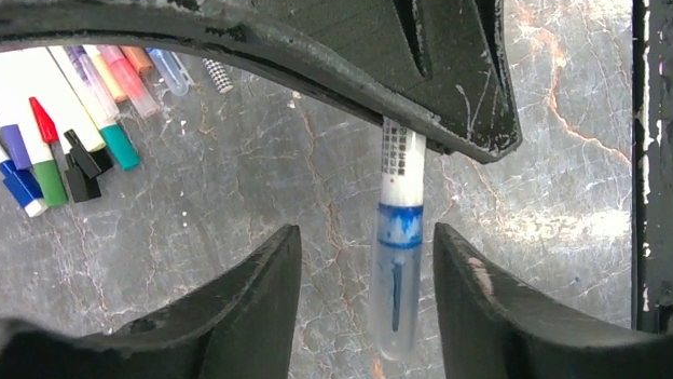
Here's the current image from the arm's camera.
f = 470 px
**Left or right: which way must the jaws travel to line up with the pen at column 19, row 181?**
left

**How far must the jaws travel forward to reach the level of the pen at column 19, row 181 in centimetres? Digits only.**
11.5

